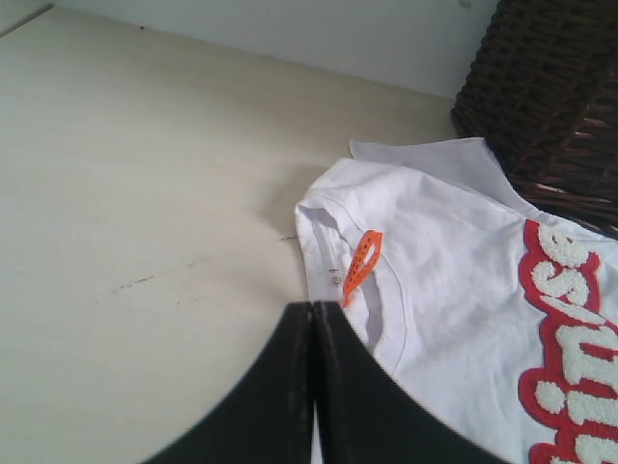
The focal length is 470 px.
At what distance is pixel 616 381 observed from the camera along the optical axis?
0.988 feet

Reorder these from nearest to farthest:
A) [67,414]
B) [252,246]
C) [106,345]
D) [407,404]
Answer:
1. [407,404]
2. [67,414]
3. [106,345]
4. [252,246]

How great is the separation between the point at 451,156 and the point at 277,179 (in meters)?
0.19

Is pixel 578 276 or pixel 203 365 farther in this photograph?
pixel 578 276

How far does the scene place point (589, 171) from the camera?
0.42 m

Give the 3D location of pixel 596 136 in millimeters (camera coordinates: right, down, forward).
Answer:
(242, -62, 401)

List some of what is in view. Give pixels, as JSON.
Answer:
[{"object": "orange tag", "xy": [361, 264]}]

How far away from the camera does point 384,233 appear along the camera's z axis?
384mm

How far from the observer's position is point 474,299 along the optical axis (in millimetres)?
347

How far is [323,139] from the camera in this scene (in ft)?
1.67

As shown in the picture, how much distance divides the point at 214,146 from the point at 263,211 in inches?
3.94

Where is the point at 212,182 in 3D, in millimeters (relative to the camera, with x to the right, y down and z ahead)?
(-81, -25, 410)

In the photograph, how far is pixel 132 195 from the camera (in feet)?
1.23

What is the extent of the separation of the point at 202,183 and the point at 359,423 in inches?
14.04

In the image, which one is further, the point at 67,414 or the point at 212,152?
the point at 212,152

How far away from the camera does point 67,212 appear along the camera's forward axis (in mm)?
346

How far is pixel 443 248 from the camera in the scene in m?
0.37

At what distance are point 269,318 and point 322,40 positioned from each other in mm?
439
